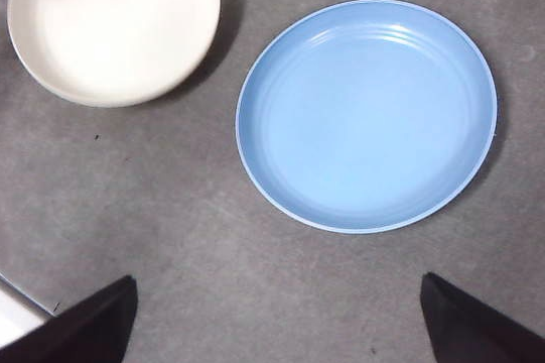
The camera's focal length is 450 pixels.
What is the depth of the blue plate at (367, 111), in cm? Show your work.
Actual span: about 20.0 cm
Opposite edges: (236, 116), (497, 116)
Apparent span = 497 - 236 = 261 px
Depth = focal length * actual span / apparent span = 450 * 20.0 / 261 = 34.5 cm
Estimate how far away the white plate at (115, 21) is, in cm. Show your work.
Actual span: about 21.1 cm
Opposite edges: (7, 23), (218, 23)
Apparent span = 218 - 7 = 211 px
Depth = focal length * actual span / apparent span = 450 * 21.1 / 211 = 45.0 cm
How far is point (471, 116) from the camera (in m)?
0.344
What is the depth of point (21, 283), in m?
0.405
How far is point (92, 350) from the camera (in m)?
0.098
